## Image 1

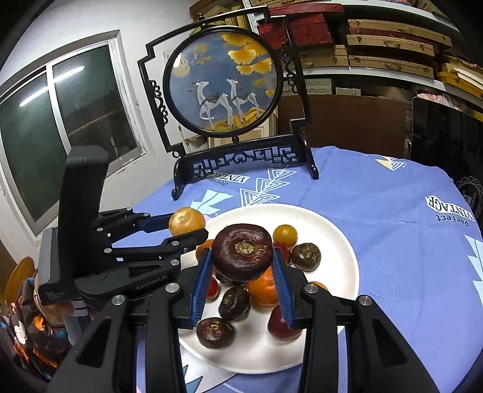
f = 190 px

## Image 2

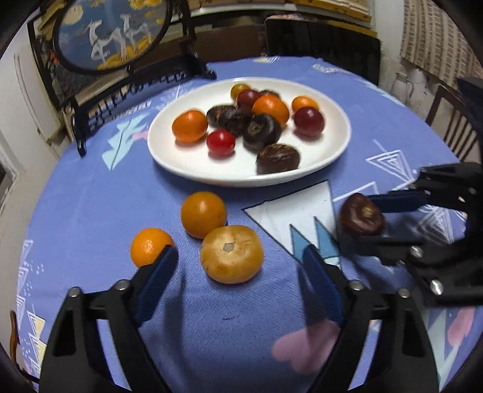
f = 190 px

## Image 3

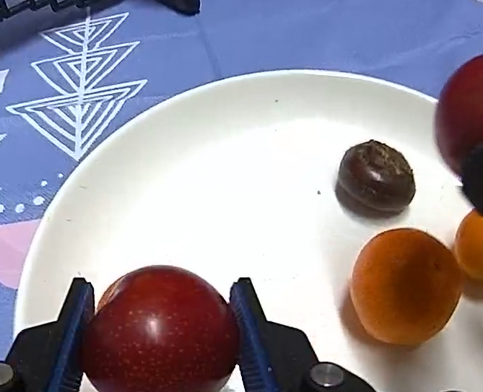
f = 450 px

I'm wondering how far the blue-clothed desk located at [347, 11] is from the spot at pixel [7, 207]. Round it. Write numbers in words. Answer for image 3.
Thirty-two centimetres.
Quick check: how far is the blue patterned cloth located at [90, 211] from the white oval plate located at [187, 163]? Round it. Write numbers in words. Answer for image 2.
Fifteen centimetres.
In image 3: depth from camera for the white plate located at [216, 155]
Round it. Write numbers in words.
Twenty-four centimetres.
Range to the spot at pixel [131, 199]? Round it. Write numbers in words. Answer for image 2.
Nineteen centimetres.
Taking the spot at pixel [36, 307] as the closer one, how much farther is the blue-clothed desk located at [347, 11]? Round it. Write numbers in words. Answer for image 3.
Twenty-one centimetres.
